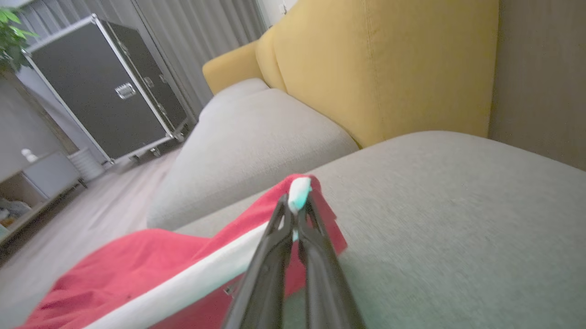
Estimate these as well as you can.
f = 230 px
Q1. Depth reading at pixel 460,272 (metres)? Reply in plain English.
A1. 0.16 meters, roughly.

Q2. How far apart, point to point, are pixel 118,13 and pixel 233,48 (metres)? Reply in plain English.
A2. Best guess: 1.37 meters.

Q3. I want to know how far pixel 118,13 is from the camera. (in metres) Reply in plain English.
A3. Pixel 118,13 sits about 2.58 meters away.

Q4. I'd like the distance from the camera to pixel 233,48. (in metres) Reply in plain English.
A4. Roughly 3.00 meters.

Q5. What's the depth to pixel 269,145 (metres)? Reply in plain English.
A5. 0.56 meters or so.

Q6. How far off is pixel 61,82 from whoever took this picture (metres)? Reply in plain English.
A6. I'd estimate 1.89 meters.

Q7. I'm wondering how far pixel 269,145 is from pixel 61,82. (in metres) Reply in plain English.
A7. That's roughly 2.52 meters.

